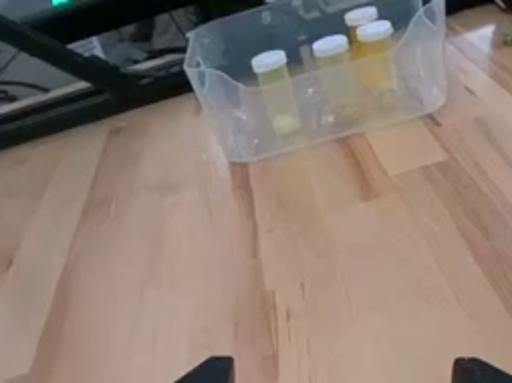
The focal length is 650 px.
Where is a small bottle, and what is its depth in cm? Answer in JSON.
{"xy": [269, 61], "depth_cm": 49.2}
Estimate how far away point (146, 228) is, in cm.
47.5
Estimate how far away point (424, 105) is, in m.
0.50
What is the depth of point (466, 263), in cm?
34.5
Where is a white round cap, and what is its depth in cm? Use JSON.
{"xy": [331, 45], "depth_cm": 48.8}
